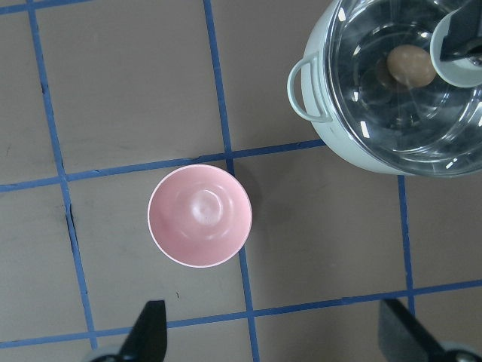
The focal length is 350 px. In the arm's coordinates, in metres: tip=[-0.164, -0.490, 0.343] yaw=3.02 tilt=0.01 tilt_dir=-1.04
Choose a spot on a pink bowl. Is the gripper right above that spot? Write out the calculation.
Pink bowl: at (199, 216)
Going straight down, the gripper lands at: (253, 199)
Gap right in the picture ≈ -0.078 m
Gap up in the picture ≈ -0.023 m
Picture right, in the arm's axes = (cos(yaw), sin(yaw)) = (cos(3.02), sin(3.02)) = (-0.993, 0.121)
Picture up, in the arm's axes = (-sin(yaw), cos(yaw)) = (-0.121, -0.993)
Move = gap right × picture right + gap up × picture up = -0.078 × (-0.993, 0.121) + (-0.023) × (-0.121, -0.993) = (0.080, 0.013) m
Target = tip + move = (-0.164, -0.490) + (0.080, 0.013) = (-0.084, -0.477) m
Distance to move = √(0.080² + 0.013²) = 0.081 m
Lined up (within 0.02 m)? 0.081 ≥ 0.02, so no
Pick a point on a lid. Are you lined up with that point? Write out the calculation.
Lid: at (416, 121)
Going straight down, the gripper lands at: (253, 199)
Gap right in the picture ≈ 0.202 m
Gap up in the picture ≈ 0.106 m
Picture right, in the arm's axes = (cos(yaw), sin(yaw)) = (cos(3.02), sin(3.02)) = (-0.993, 0.121)
Picture up, in the arm's axes = (-sin(yaw), cos(yaw)) = (-0.121, -0.993)
Move = gap right × picture right + gap up × picture up = 0.202 × (-0.993, 0.121) + 0.106 × (-0.121, -0.993) = (-0.213, -0.081) m
Target = tip + move = (-0.164, -0.490) + (-0.213, -0.081) = (-0.377, -0.571) m
Distance to move = √((-0.213)² + (-0.081)²) = 0.228 m
Lined up (within 0.02 m)? 0.228 ≥ 0.02, so no
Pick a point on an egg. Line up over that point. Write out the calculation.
Egg: at (409, 63)
Going straight down, the gripper lands at: (253, 199)
Gap right in the picture ≈ 0.185 m
Gap up in the picture ≈ 0.173 m
Picture right, in the arm's axes = (cos(yaw), sin(yaw)) = (cos(3.02), sin(3.02)) = (-0.993, 0.121)
Picture up, in the arm's axes = (-sin(yaw), cos(yaw)) = (-0.121, -0.993)
Move = gap right × picture right + gap up × picture up = 0.185 × (-0.993, 0.121) + 0.173 × (-0.121, -0.993) = (-0.205, -0.149) m
Target = tip + move = (-0.164, -0.490) + (-0.205, -0.149) = (-0.369, -0.639) m
Distance to move = √((-0.205)² + (-0.149)²) = 0.253 m
Lined up to begin with (within 0.02 m)? 0.253 ≥ 0.02, so no
